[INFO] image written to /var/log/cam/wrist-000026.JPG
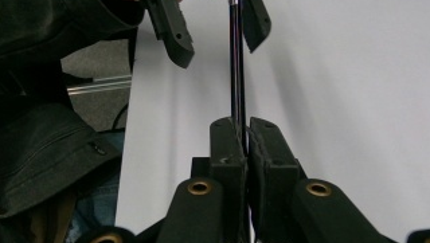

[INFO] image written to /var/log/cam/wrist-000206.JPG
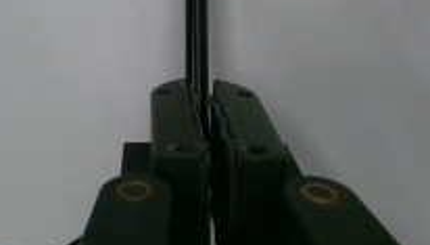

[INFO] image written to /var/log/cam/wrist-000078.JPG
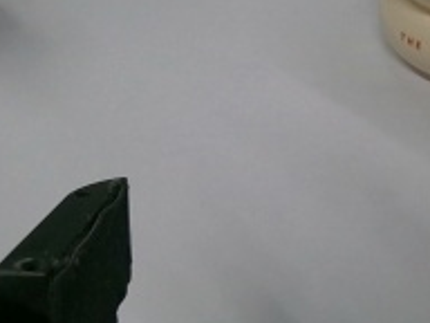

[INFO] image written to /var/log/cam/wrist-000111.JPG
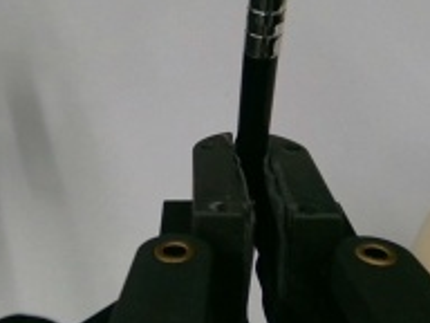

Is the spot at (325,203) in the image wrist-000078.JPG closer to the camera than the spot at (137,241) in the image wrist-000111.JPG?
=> Yes.
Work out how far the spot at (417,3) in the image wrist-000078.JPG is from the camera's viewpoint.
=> 19.4 centimetres.
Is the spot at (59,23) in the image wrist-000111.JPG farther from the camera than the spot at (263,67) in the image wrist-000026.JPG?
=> Yes.
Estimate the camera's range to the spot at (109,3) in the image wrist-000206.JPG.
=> 12.4 centimetres.
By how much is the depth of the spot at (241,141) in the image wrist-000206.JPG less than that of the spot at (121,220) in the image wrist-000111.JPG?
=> 22.3 centimetres.
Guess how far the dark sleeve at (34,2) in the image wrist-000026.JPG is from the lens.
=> 28.3 centimetres.
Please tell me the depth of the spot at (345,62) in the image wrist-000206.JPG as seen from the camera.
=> 12.6 centimetres.
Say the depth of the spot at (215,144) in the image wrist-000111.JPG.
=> 10.8 centimetres.
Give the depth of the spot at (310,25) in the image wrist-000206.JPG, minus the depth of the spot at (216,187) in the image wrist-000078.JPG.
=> -7.8 centimetres.
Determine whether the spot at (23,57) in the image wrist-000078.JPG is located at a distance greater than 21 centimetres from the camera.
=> Yes.
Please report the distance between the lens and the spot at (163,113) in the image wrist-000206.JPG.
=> 8.8 centimetres.
